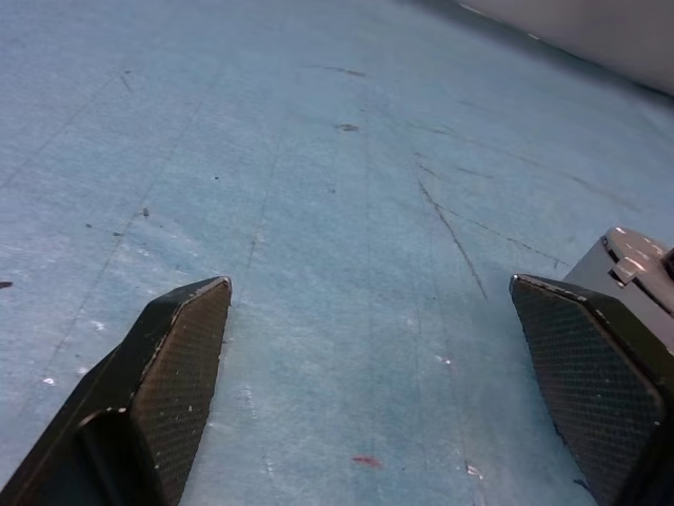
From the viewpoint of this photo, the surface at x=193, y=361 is eight centimetres away.
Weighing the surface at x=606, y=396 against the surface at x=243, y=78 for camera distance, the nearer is the surface at x=606, y=396.
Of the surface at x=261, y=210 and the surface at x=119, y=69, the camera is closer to the surface at x=261, y=210.
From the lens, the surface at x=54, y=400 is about nine centimetres away.
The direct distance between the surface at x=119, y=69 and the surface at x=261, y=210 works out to ten centimetres.
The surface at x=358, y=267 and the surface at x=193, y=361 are seven centimetres apart.
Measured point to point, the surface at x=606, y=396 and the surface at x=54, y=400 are eleven centimetres apart.
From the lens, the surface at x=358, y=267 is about fourteen centimetres away.
